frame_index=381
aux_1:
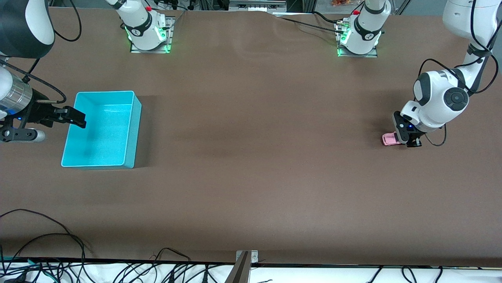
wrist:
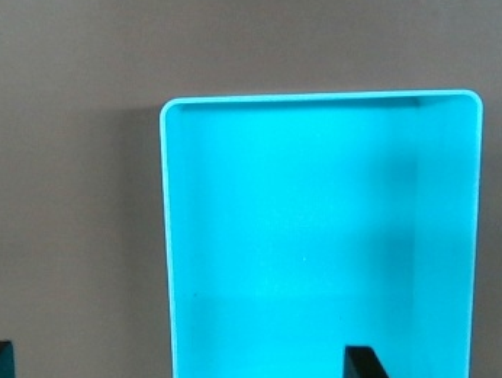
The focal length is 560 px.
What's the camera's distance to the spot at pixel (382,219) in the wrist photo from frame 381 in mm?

Around 543 millimeters.

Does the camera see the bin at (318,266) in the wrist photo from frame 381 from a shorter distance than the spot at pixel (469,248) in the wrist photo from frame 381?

No.

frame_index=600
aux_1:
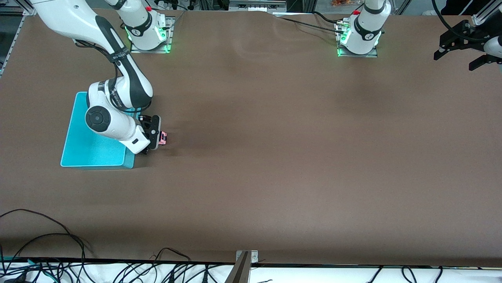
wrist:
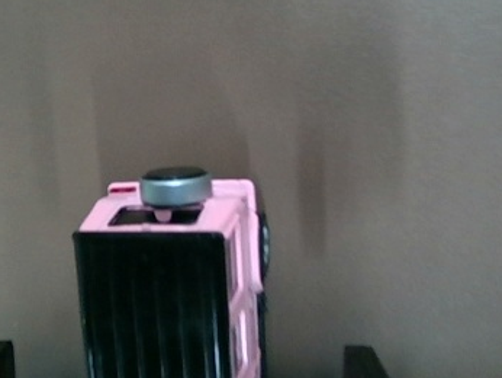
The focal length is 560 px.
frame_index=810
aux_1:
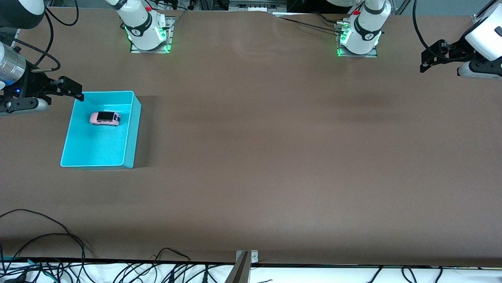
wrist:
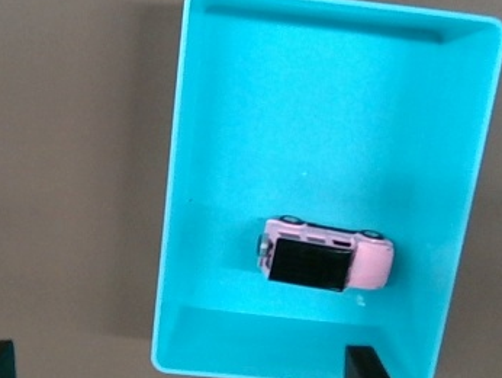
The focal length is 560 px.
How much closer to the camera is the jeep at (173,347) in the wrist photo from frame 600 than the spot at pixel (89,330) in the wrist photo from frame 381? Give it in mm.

401 millimeters.

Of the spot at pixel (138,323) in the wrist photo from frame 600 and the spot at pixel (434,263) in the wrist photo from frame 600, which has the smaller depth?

The spot at pixel (138,323) in the wrist photo from frame 600.

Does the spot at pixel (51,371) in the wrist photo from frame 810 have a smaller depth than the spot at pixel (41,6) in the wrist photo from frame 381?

No.

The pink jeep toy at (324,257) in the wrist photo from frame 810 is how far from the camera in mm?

Around 510 millimeters.

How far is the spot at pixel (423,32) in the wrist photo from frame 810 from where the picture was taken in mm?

Around 511 millimeters.

